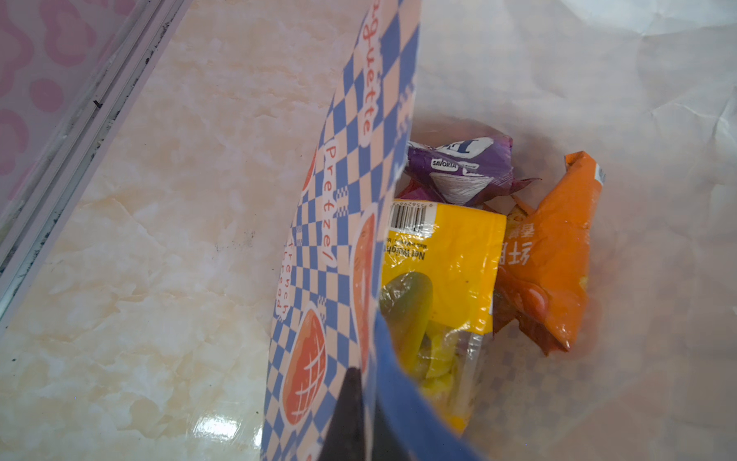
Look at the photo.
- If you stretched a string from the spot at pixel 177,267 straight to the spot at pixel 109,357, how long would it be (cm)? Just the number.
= 9.4
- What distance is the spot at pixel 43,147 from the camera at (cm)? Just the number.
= 30.8
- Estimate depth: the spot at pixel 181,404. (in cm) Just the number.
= 26.5
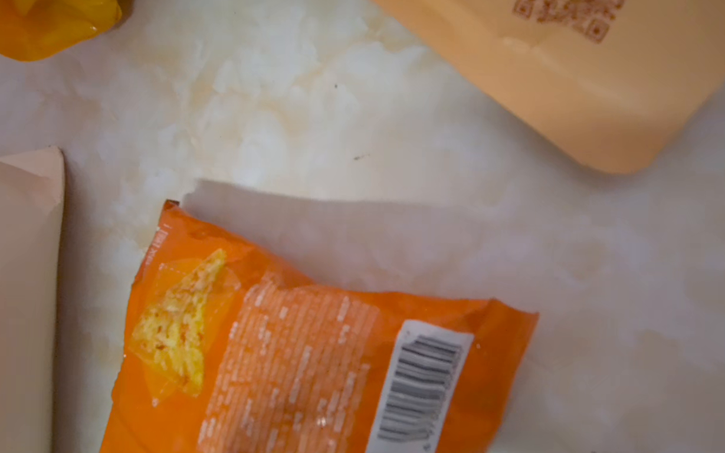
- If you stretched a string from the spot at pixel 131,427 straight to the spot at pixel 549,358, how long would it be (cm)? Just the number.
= 12.3
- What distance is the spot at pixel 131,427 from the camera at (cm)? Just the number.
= 12.1
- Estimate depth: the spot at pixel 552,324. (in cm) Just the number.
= 10.0
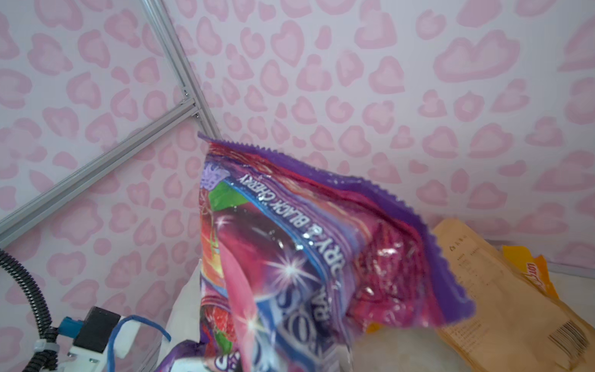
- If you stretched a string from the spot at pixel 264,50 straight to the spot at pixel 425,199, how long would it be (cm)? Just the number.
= 45.8
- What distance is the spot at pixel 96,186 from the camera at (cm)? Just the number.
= 50.0
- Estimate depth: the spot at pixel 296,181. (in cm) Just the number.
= 10.3
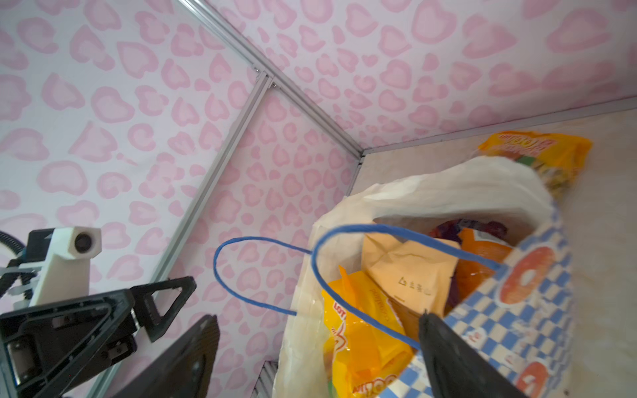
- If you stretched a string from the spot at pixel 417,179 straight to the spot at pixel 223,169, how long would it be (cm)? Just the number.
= 49.6
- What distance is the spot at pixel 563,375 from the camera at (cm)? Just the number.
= 20.9
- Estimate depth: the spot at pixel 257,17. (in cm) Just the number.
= 52.4
